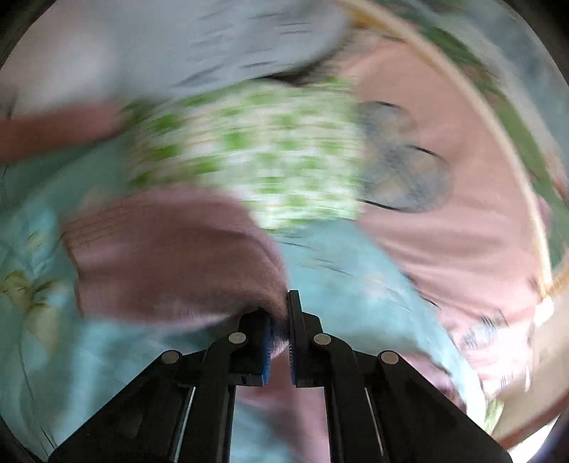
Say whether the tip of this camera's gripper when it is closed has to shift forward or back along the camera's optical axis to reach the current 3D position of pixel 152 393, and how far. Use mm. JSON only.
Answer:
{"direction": "back", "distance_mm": 85}

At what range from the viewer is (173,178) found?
0.197m

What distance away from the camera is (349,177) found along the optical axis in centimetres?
37.2

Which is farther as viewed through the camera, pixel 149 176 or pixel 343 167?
pixel 343 167

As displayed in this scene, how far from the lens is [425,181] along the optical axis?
33.0 cm

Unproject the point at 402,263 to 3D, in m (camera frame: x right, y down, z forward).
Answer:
(0.265, 0.053, 0.423)

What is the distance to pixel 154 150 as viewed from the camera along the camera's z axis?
18.3 centimetres

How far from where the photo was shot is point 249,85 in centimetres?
22.2

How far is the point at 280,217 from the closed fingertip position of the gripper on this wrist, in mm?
177

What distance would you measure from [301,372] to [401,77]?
1.359 feet

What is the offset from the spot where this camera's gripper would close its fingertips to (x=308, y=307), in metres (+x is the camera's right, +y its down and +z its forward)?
(0.037, 0.054, 0.141)

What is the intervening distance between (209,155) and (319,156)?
167 millimetres

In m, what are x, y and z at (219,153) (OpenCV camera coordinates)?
(-0.065, -0.093, 0.220)

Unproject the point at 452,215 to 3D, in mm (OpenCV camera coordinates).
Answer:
(336, -45, 330)

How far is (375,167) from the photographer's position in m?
0.365

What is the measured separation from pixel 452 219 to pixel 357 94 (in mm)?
297

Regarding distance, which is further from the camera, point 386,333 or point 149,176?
point 386,333

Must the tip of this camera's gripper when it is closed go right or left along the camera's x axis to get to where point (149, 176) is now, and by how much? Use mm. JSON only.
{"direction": "left", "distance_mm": 130}

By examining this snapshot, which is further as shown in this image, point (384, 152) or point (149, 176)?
point (384, 152)

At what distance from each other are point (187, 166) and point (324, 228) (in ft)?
0.777

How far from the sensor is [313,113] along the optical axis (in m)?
0.284

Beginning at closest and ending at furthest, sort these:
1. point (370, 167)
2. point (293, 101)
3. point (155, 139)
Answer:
point (155, 139) → point (293, 101) → point (370, 167)

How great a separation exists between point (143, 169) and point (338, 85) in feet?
1.069

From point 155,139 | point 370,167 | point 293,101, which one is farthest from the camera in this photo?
point 370,167

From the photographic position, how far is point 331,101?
29.8cm

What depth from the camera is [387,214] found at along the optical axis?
15.49 inches

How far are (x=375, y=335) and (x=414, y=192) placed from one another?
10.44 inches
